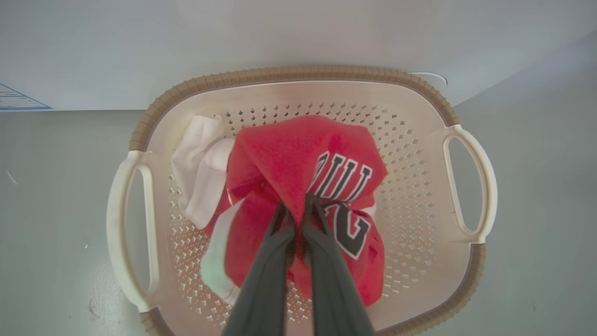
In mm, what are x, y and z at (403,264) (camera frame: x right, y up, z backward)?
(103, -82, -224)

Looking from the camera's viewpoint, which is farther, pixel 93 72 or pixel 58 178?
pixel 58 178

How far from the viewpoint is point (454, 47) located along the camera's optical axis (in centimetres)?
21.7

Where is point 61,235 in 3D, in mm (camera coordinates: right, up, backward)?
(-298, -67, -270)

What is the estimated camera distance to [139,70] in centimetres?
21.7

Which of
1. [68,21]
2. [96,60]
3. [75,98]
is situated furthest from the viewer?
[75,98]

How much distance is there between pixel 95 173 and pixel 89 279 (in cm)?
13.4

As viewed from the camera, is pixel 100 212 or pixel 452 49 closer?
pixel 452 49

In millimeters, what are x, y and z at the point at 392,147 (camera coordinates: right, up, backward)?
(100, 37, -246)

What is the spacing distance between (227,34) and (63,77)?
183 millimetres

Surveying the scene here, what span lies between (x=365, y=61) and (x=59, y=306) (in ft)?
1.502

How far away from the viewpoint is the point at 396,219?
0.802 ft

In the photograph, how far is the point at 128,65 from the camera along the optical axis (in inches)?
8.22

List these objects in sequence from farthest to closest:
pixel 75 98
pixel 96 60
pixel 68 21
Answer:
pixel 75 98, pixel 96 60, pixel 68 21

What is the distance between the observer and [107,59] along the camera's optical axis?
0.649 ft

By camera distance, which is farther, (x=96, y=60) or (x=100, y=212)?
(x=100, y=212)

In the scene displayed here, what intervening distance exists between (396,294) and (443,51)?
241 millimetres

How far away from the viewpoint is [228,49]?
0.200 m

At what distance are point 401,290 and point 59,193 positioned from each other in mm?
413

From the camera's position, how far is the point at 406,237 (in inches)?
9.22

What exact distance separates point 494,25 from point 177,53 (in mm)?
281

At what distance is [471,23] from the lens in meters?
0.185

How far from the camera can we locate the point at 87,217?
28.1 cm
